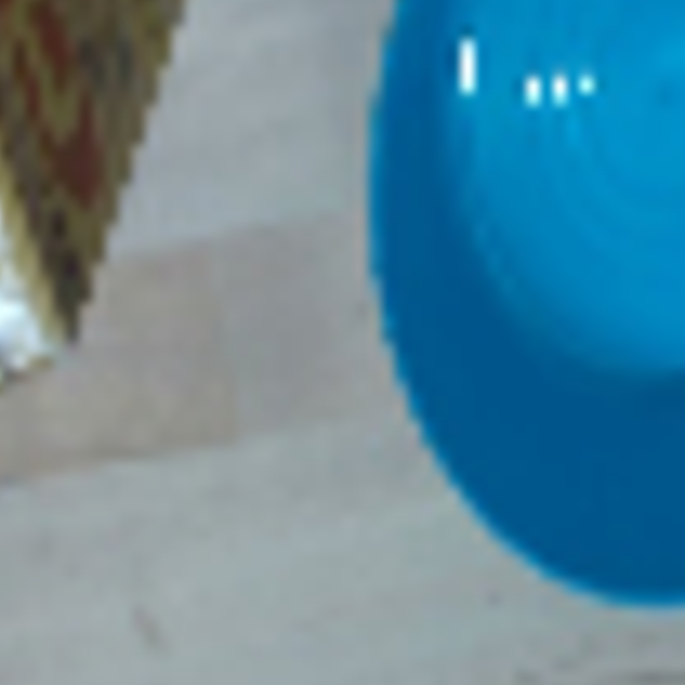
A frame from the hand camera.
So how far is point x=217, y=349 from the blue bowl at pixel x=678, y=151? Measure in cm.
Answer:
11.0 centimetres
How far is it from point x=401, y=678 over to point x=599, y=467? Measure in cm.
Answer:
7.9 centimetres
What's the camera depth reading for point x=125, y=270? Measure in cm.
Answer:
37.6 centimetres
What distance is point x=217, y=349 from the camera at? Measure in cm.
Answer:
38.1 centimetres
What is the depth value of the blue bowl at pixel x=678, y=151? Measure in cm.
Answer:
35.6 centimetres
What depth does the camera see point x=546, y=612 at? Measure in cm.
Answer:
39.1 centimetres
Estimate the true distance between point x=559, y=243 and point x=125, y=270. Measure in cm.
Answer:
9.8 centimetres
